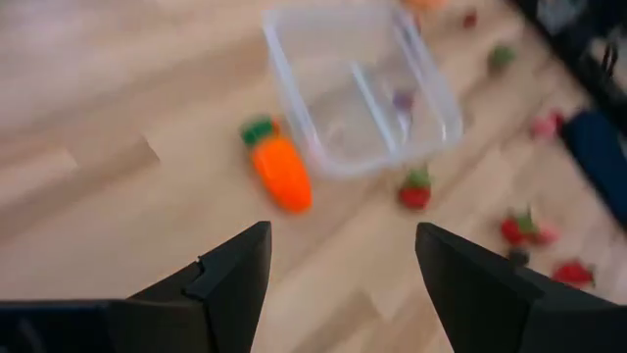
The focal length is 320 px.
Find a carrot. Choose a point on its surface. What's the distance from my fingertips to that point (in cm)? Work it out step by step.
Where the fingertips would meet: at (345, 236), depth ~ 11.0 cm
Carrot: at (277, 162), depth ~ 31.3 cm
Forward = object depth - fingertip depth = 31.3 - 11.0 = 20.3 cm
Right of the fingertips ~ -4.8 cm
Down from the fingertips ~ -3.7 cm
Distance = sqrt(forward**2 + right**2 + down**2) = sqrt(20.3**2 + (-4.8)**2 + (-3.7)**2) = 21.2 cm
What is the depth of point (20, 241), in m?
0.248
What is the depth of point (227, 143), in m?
0.340
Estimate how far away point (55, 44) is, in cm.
30.4
